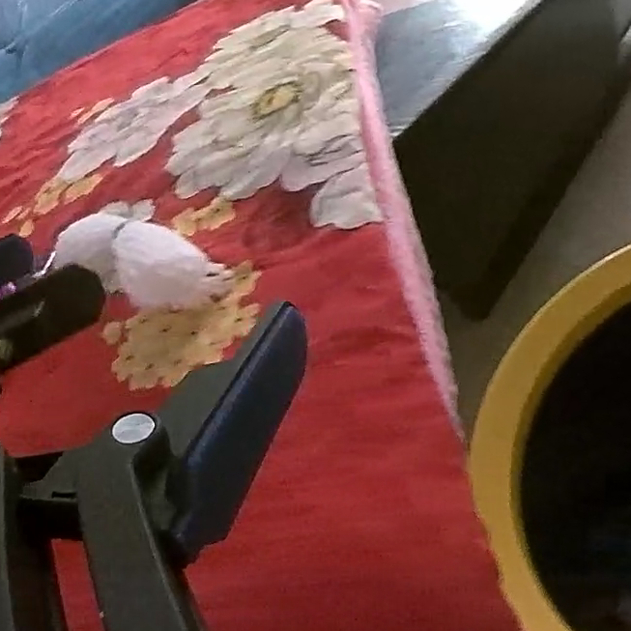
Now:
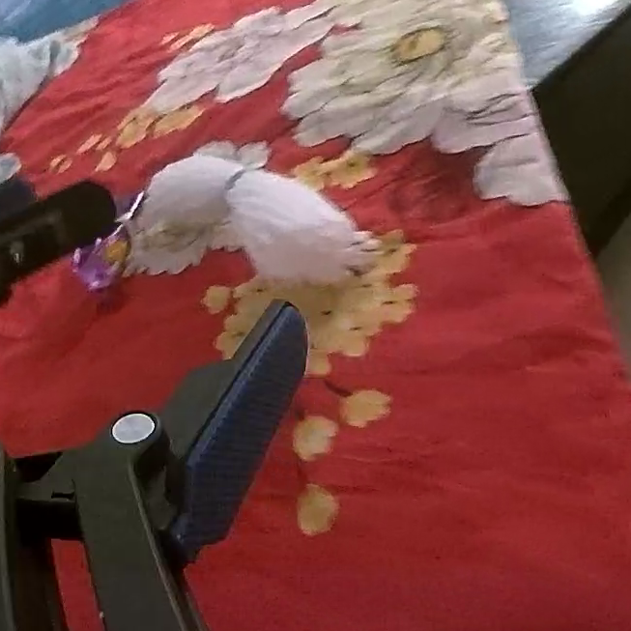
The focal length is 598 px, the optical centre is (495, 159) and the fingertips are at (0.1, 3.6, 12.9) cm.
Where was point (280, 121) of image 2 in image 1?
[164, 179]
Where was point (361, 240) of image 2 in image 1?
[217, 271]
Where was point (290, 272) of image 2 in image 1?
[157, 301]
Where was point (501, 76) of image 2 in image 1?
[339, 120]
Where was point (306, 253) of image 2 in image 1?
[169, 284]
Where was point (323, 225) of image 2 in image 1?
[180, 260]
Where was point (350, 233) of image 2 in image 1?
[205, 265]
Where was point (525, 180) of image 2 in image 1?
[349, 207]
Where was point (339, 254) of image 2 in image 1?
[200, 284]
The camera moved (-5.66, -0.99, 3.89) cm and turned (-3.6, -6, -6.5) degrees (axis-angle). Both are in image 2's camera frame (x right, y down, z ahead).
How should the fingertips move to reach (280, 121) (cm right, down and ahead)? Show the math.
Same point in image 1: (164, 179)
Lens distortion: too large to triangulate
Depth ≈ 34.4 cm
Right of the camera ≈ -13.0 cm
Down from the camera ≈ -2.3 cm
From the fingertips = (right, down, depth) − fingertips = (-13.0, -2.3, 34.4) − (0.1, 3.6, 12.9) = (-13.1, -5.9, 21.5) cm
Between the fingers? no
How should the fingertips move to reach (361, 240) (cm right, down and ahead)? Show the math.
Same point in image 1: (217, 271)
Lens distortion: too large to triangulate
Depth ≈ 24.1 cm
Right of the camera = (x − centre x) × depth ÷ focal length = (361 − 495) × 24.1 ÷ 598 = -5.4 cm
Down from the camera = (y − centre y) × depth ÷ focal length = (240 − 159) × 24.1 ÷ 598 = 3.3 cm
From the fingertips = (right, down, depth) − fingertips = (-5.4, 3.3, 24.1) − (0.1, 3.6, 12.9) = (-5.5, -0.3, 11.2) cm
Between the fingers? no
